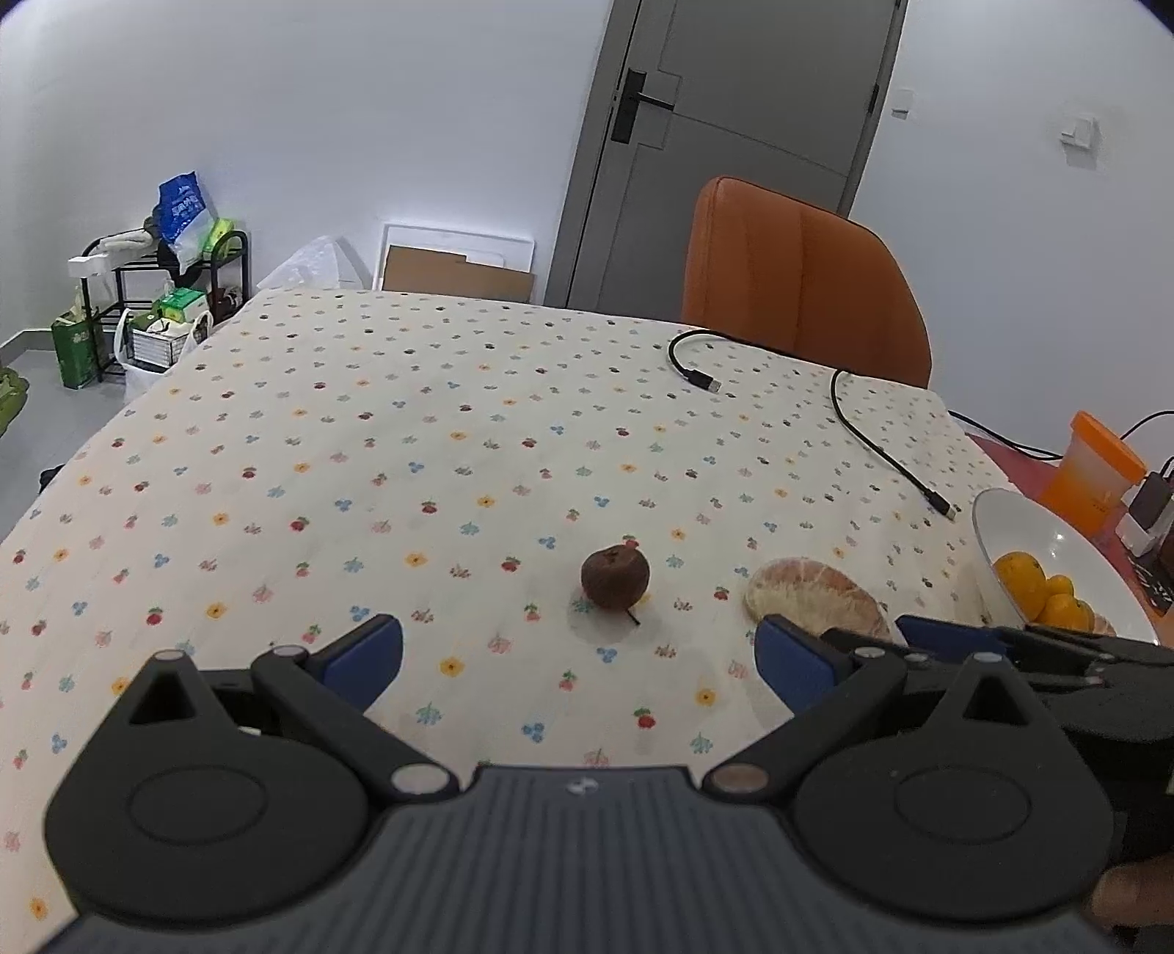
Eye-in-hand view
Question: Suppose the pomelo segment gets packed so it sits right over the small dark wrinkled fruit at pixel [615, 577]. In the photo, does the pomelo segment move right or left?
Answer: Left.

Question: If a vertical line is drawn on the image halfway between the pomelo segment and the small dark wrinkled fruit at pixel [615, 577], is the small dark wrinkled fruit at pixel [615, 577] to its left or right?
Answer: Left.

